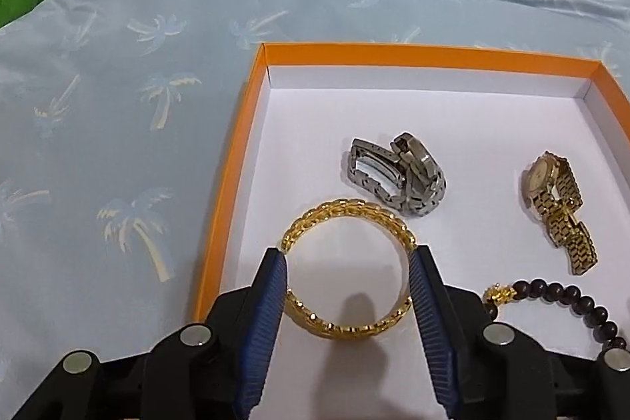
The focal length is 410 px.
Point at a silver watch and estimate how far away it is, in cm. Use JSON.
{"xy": [407, 164], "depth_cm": 18.2}
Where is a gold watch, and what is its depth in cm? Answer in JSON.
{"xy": [551, 191], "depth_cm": 17.3}
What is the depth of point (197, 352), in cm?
6.8
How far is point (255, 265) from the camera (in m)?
0.16
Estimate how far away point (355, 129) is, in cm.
21.2
